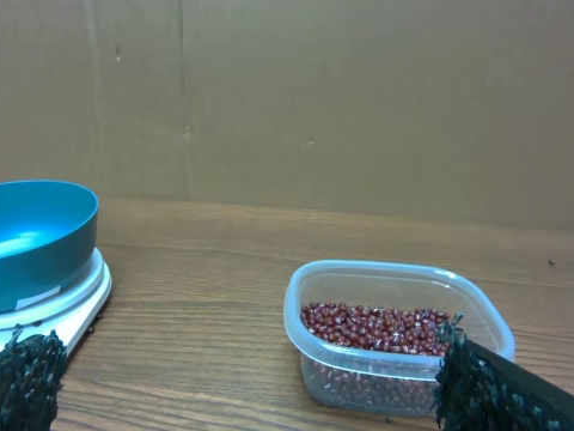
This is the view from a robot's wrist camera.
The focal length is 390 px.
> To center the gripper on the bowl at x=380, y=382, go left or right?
right
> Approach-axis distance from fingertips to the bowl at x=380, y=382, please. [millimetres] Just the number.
118
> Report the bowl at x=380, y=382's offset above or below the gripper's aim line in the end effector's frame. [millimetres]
down by 140
